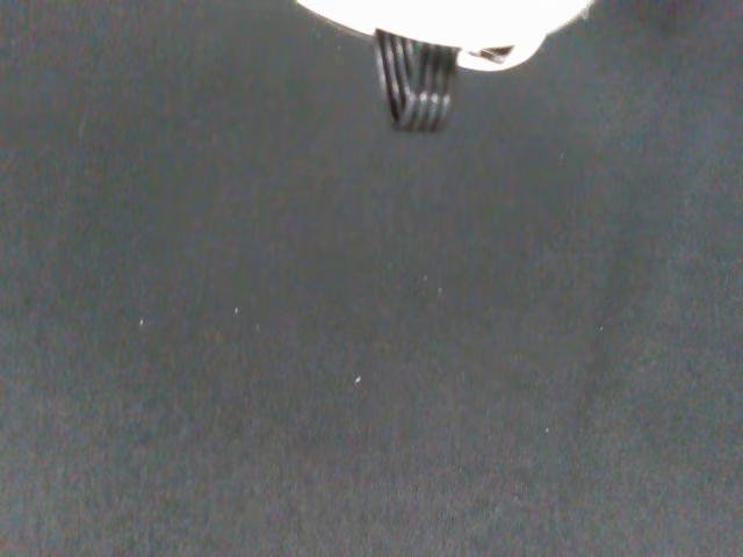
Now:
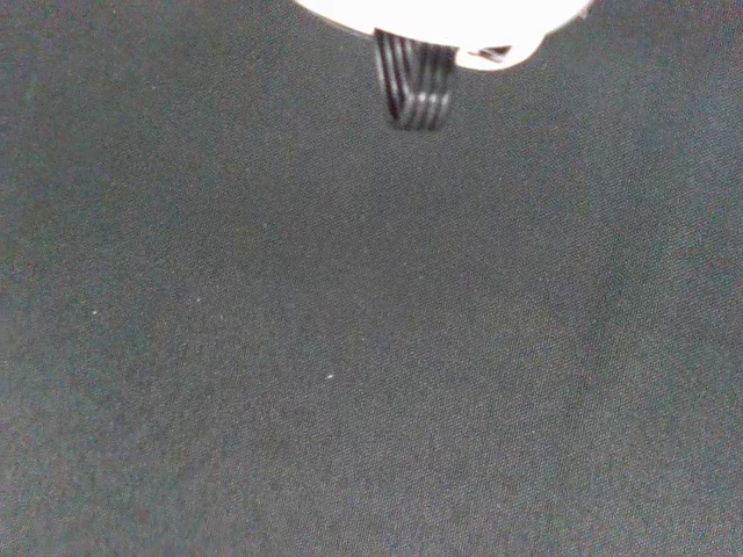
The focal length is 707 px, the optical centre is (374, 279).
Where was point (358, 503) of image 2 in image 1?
[384, 498]
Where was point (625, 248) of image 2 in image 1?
[627, 262]
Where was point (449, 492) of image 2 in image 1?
[470, 486]
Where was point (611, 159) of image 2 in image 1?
[613, 181]
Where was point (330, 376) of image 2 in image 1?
[358, 380]
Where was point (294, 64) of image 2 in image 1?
[324, 97]
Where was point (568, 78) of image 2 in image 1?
[573, 108]
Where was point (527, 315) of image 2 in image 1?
[539, 323]
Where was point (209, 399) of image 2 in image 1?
[246, 402]
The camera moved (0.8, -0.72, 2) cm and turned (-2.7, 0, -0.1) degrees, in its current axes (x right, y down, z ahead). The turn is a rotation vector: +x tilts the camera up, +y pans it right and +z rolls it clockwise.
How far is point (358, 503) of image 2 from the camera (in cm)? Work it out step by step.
Match in image 1: (384, 498)
Lens distortion: small
With the camera's turn undone = (384, 498) rotated by (2.7, 0, 0.1) degrees = (384, 462)
Shift in y = 462 - 503 = -41 px
Pixels from centre = 462 - 279 = 183 px
Depth = (focal length · move down - pixels from centre · move ahead) / shift = (707 · (-0.72) - 183 · 2) / (-41) = (-509.04 - 366) / (-41) = -875.04 / (-41) = 21.3 cm
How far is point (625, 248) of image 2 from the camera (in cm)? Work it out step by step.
Match in image 1: (627, 262)
Lens distortion: small
With the camera's turn undone = (627, 262) rotated by (2.7, 0, 0.1) degrees = (628, 229)
Shift in y = 229 - 248 = -19 px
Pixels from centre = 229 - 279 = -50 px
Depth = (focal length · move down - pixels from centre · move ahead) / shift = (707 · (-0.72) - (-50) · 2) / (-19) = (-509.04 - (-100)) / (-19) = -409.04 / (-19) = 21.5 cm
